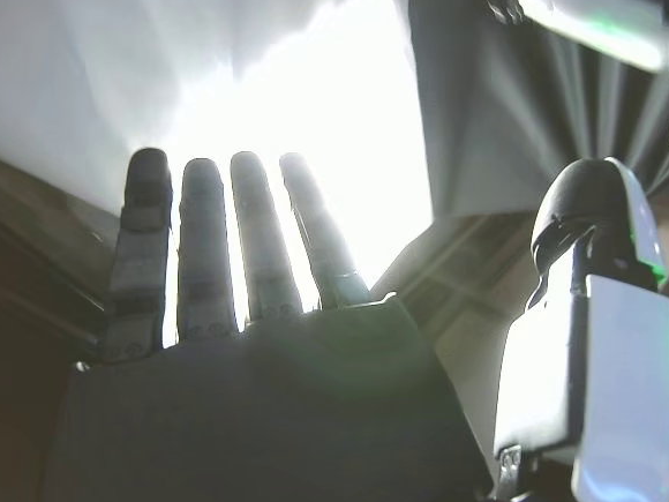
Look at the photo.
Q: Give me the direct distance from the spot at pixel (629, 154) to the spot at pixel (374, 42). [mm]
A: About 779 mm.
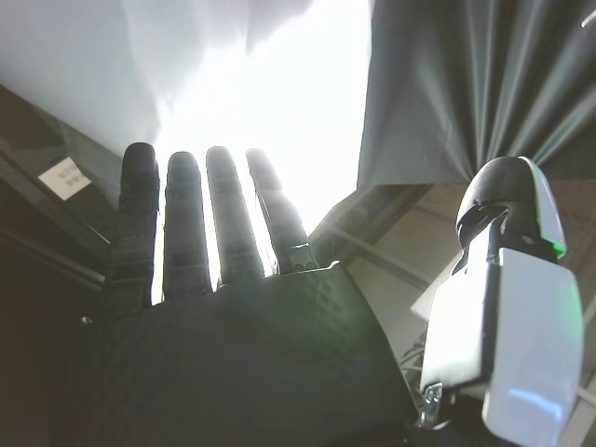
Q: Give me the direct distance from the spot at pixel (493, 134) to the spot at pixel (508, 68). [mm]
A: About 225 mm.
